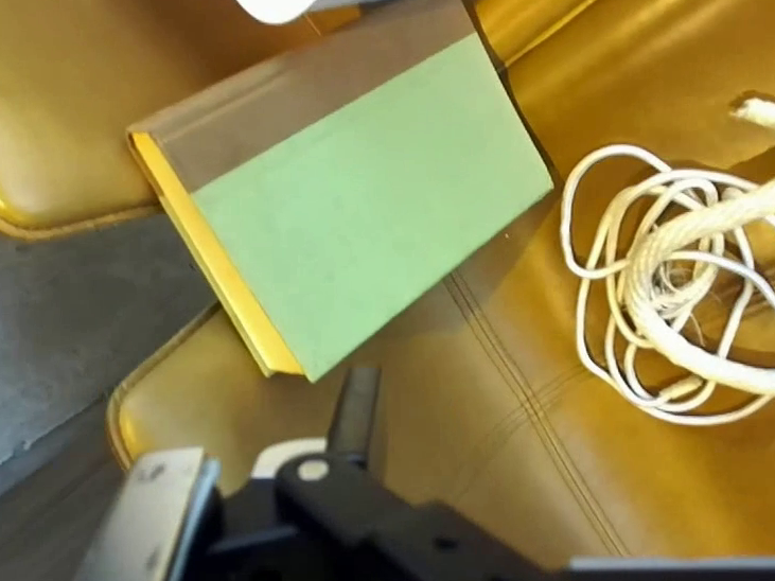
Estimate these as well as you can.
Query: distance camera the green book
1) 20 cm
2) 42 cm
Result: 2
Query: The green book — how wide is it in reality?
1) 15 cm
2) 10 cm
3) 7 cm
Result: 1
